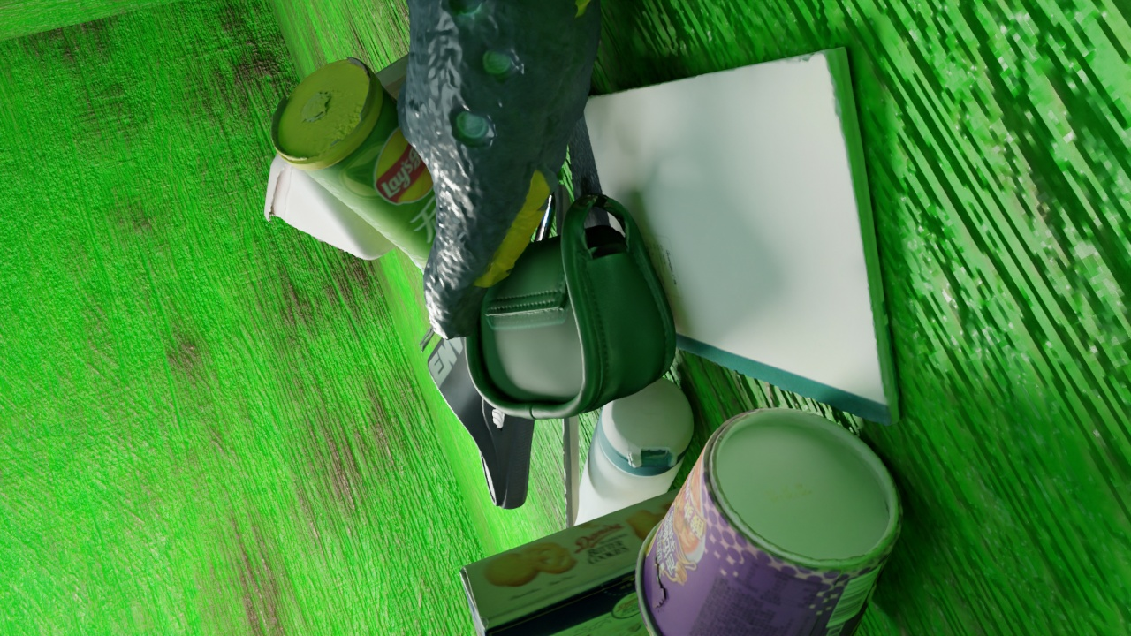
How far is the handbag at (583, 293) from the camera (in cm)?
47.8
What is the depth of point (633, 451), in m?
0.569
